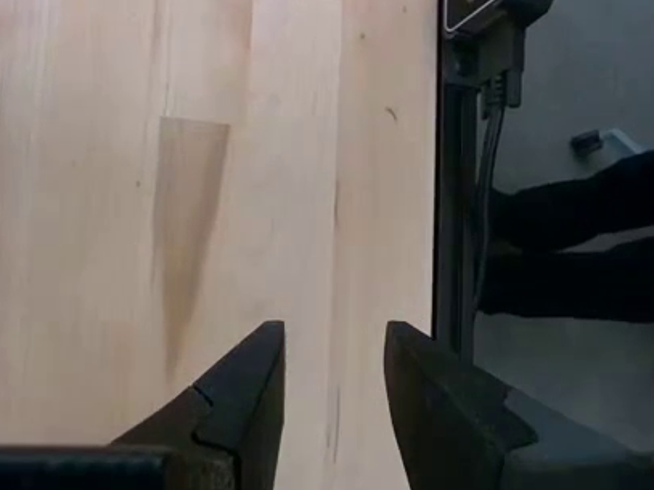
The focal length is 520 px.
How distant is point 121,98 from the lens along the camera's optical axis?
0.224 meters

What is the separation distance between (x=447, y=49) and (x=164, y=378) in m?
0.208

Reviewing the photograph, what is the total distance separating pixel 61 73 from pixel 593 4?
1419 mm

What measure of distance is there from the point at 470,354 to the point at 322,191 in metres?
0.108

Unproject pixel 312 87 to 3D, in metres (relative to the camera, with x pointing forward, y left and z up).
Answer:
(0.249, 0.007, 0.075)

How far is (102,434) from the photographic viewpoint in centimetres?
21.0

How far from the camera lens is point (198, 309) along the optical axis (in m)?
0.226

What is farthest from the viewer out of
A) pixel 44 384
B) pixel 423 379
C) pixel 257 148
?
pixel 257 148

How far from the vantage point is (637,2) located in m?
1.340

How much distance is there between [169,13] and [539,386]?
3.756 ft

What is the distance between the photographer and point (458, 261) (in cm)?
26.1

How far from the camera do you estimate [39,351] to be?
206mm

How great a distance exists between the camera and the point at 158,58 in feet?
0.755

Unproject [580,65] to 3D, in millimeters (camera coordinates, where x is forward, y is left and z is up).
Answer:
(1276, -601, 427)

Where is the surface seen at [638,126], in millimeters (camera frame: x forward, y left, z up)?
(1302, -751, 286)

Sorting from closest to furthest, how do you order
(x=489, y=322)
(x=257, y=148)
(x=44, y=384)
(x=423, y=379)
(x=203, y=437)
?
(x=203, y=437) < (x=423, y=379) < (x=44, y=384) < (x=257, y=148) < (x=489, y=322)

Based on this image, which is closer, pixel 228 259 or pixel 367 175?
pixel 228 259

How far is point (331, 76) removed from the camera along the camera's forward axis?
0.253m

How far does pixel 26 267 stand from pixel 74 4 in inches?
4.60

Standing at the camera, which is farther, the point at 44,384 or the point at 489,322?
the point at 489,322

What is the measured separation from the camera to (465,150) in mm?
266

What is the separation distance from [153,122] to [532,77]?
47.13 inches

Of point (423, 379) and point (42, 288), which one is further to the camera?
point (42, 288)
